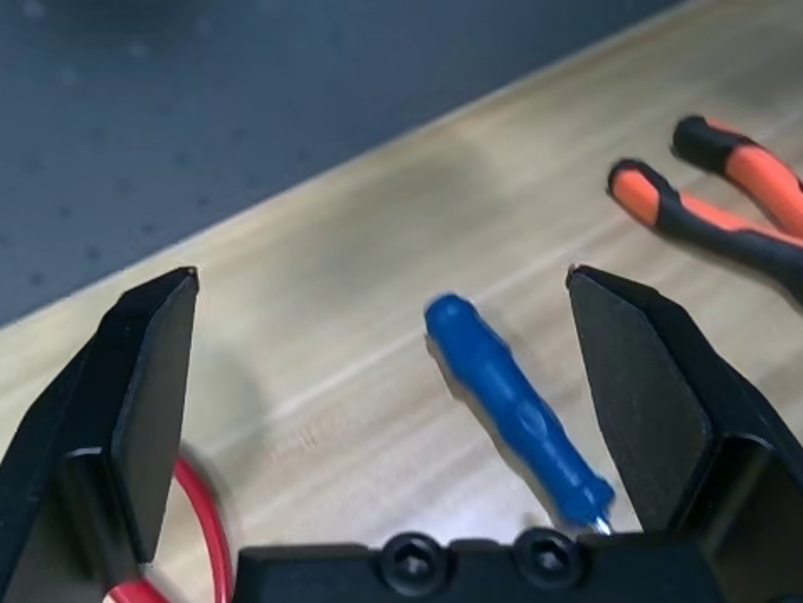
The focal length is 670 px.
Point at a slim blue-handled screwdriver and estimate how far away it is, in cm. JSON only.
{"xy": [479, 358], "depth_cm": 22.6}
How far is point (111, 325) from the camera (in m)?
0.099
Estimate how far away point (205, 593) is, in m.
0.212
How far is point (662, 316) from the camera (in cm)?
10.1
